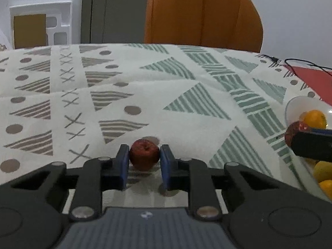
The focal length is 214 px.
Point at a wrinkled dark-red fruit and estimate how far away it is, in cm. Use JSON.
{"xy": [144, 153], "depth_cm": 14.2}
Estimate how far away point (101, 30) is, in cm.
152.6
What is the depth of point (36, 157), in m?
0.160
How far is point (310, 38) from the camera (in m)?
0.724
